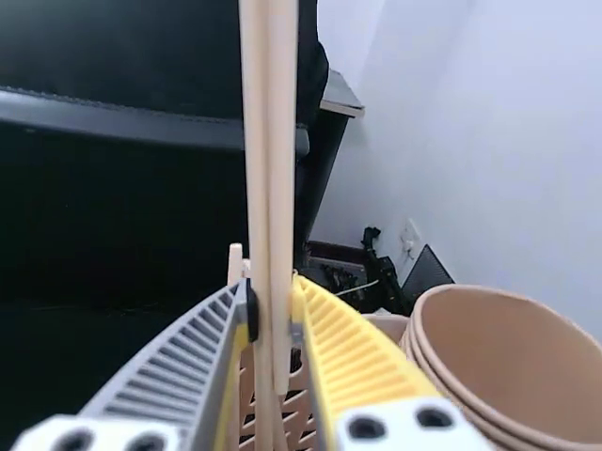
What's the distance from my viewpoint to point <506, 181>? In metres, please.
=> 1.060 metres
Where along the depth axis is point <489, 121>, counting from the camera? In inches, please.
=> 45.3 inches
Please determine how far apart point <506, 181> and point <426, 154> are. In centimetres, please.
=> 40.8 centimetres
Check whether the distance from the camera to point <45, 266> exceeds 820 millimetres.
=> No
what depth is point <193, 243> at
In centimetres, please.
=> 36.2 centimetres
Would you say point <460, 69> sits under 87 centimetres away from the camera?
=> No
